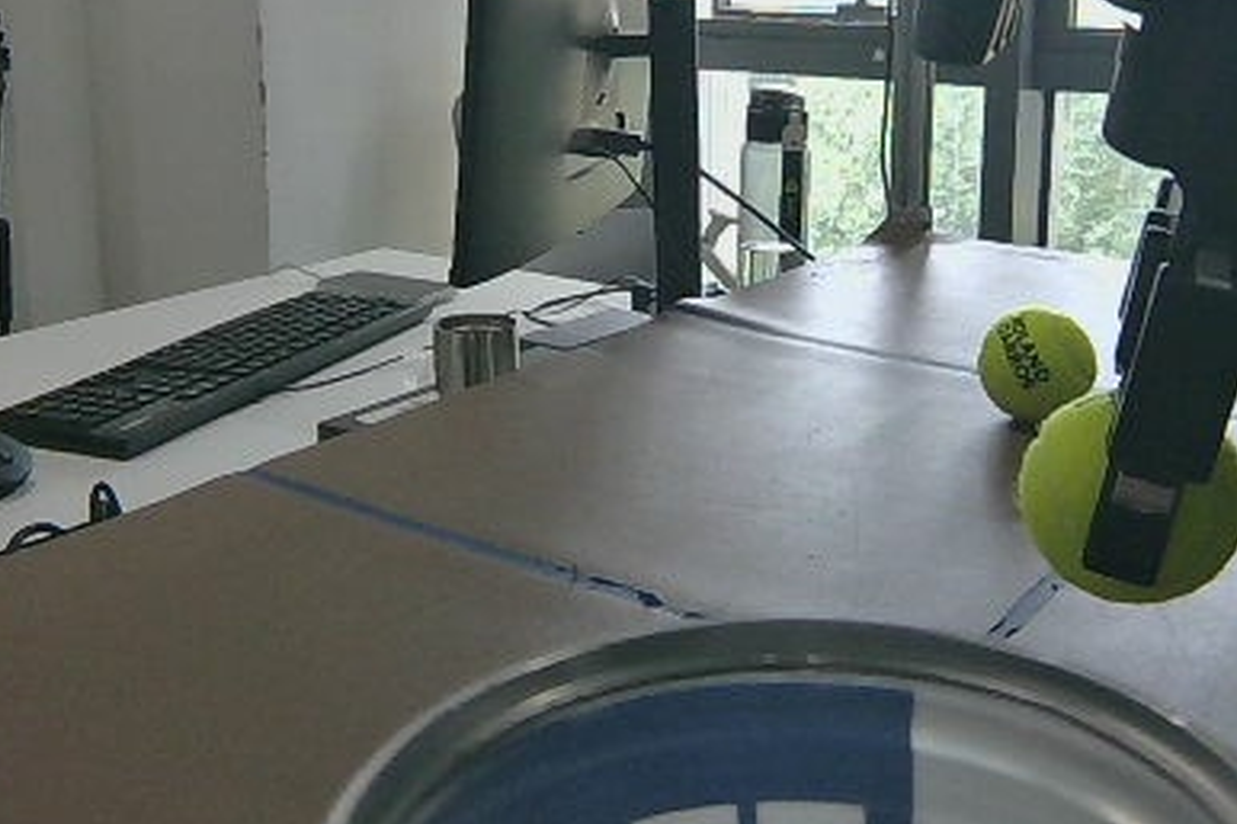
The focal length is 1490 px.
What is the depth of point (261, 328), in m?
1.41
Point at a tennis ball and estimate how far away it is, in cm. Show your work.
Pixel: (1039, 367)
Opposite edges: (988, 389), (1084, 331)
Apparent size = √((1084 − 988)² + (389 − 331)²) = 112 px
Actual size ≈ 6.5 cm
Distance from the camera = focal length × actual size / apparent size = 1490 × 6.5 / 112 = 86.5 cm
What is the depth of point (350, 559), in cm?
68.0
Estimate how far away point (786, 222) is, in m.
1.45
